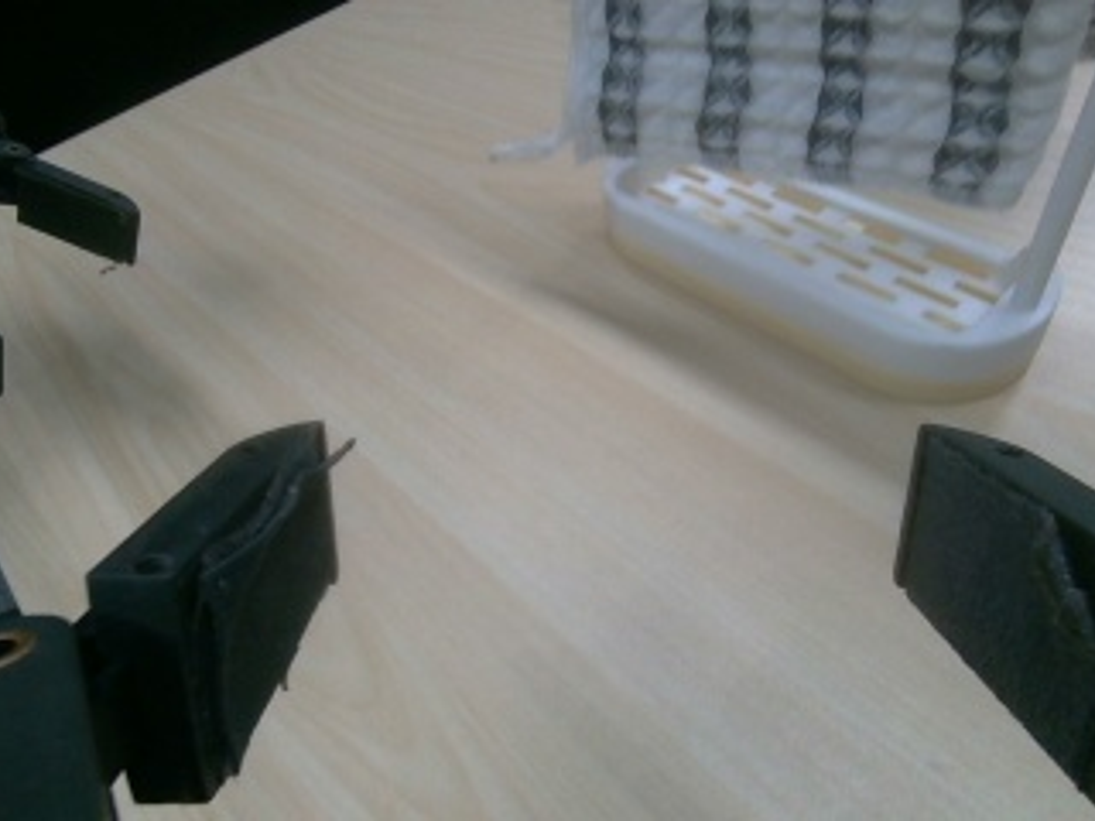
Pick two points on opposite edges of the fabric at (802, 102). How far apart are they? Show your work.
True size ≈ 13.4 cm
Endpoints: (569, 102), (1059, 102)
Size in the image = 1059 - 569 = 490 px
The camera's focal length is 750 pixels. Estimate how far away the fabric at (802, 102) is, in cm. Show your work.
Distance = focal length × true size / size in the image = 750 × 13.4 / 490 = 20.5 cm
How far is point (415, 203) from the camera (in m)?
0.35
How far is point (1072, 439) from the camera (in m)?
0.21
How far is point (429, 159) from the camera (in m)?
0.37
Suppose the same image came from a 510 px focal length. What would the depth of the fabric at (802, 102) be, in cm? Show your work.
Distance = focal length × true size / size in the image = 510 × 13.4 / 490 = 13.9 cm
